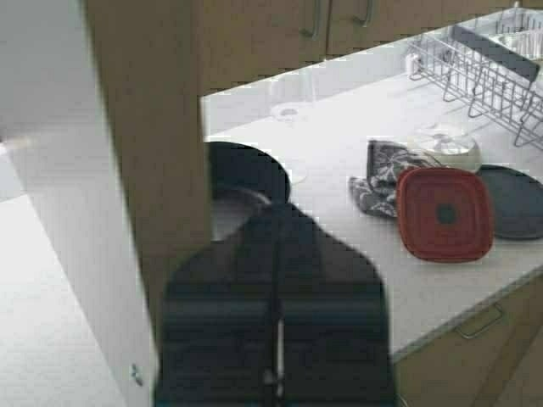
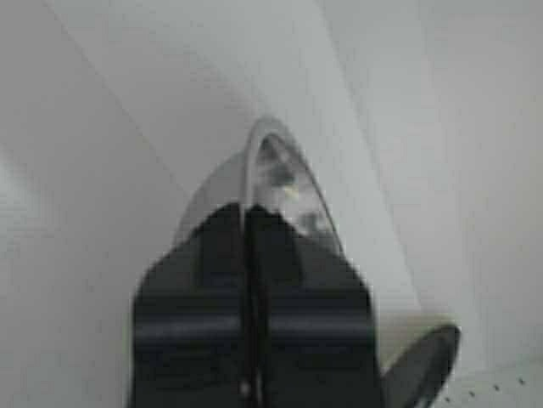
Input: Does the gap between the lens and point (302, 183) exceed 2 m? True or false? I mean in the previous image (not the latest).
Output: False.
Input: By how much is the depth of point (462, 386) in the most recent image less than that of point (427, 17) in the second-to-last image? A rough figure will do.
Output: 0.13 m.
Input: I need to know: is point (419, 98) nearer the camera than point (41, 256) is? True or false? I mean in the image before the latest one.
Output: False.
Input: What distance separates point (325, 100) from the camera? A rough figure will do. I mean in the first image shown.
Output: 1.30 m.
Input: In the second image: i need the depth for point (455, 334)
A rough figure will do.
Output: 0.58 m.
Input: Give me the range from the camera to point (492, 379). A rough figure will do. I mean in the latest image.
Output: 0.65 m.
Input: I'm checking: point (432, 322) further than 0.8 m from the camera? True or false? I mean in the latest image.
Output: False.
